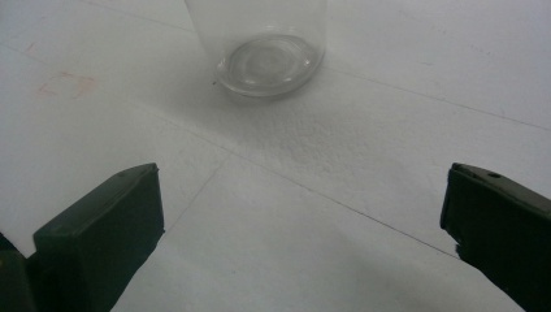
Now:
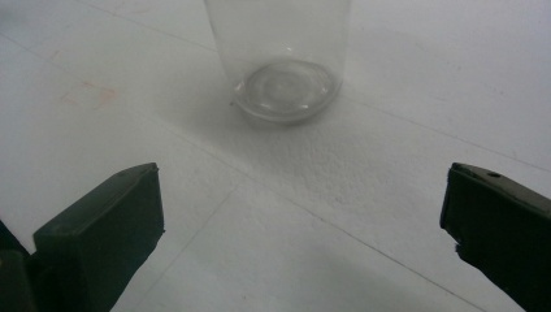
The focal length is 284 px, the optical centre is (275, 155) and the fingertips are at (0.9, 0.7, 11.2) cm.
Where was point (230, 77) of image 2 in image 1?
[211, 56]
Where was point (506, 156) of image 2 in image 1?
[493, 115]
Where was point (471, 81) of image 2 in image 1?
[456, 44]
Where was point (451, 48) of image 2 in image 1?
[435, 13]
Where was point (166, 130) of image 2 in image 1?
[149, 114]
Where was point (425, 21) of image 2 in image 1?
out of view
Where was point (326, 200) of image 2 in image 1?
[314, 171]
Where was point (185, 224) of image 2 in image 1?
[171, 204]
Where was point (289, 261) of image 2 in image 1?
[277, 233]
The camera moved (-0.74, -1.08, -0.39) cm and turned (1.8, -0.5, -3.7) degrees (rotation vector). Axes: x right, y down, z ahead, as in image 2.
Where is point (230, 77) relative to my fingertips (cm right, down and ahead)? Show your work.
In image 1: (211, 56)
Lens distortion: small
Corrected for the turn = (211, 56) rotated by (-1.8, 0.5, 3.7) degrees = (220, 62)
Disparity in y = 62 - 77 = -15 px
Pixels from centre = 62 - 155 = -93 px
Depth = (focal length * move down - pixels from centre * move ahead) / disparity = (284 * (-1.08) - (-93) * (-0.39)) / (-15) = (-306.72 - 36.27) / (-15) = -342.99 / (-15) = 22.9 cm
Right of the camera = (x - centre x) * depth / focal length = (230 - 275) * 22.9 / 284 = -3.6 cm
Down from the camera = (y - centre y) * depth / focal length = (77 - 155) * 22.9 / 284 = -6.3 cm
From the fingertips = (right, down, depth) - fingertips = (-3.6, -6.3, 22.9) - (0.9, 0.7, 11.2) = (-4.5, -7.0, 11.7) cm
Between the fingers? no
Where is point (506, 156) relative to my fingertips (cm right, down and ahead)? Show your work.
In image 1: (493, 115)
Lens distortion: small
Corrected for the turn = (493, 115) rotated by (-1.8, 0.5, 3.7) degrees = (498, 138)
Disparity in y = 138 - 156 = -18 px
Pixels from centre = 138 - 155 = -17 px
Depth = (focal length * move down - pixels from centre * move ahead) / disparity = (284 * (-1.08) - (-17) * (-0.39)) / (-18) = (-306.72 - 6.63) / (-18) = -313.35 / (-18) = 17.4 cm
Right of the camera: about 14.4 cm
Down from the camera: about 0.1 cm
From the fingertips = (right, down, depth) - fingertips = (14.4, 0.1, 17.4) - (0.9, 0.7, 11.2) = (13.5, -0.6, 6.2) cm
Between the fingers? no
